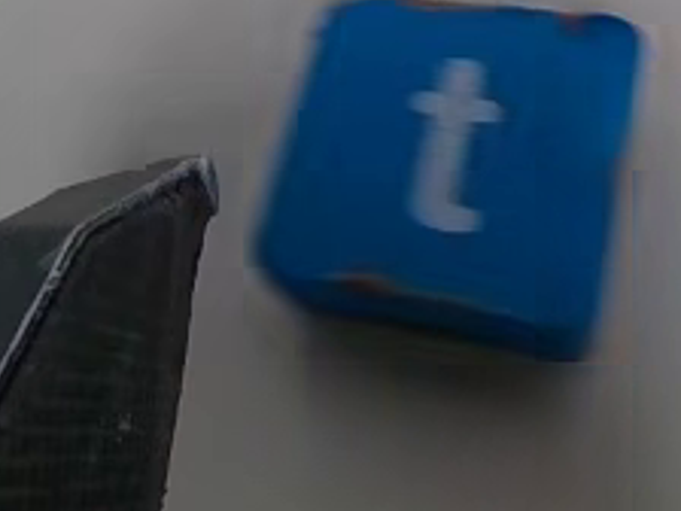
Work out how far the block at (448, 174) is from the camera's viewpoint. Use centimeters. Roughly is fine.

10cm

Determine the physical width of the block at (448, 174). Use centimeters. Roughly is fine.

3cm

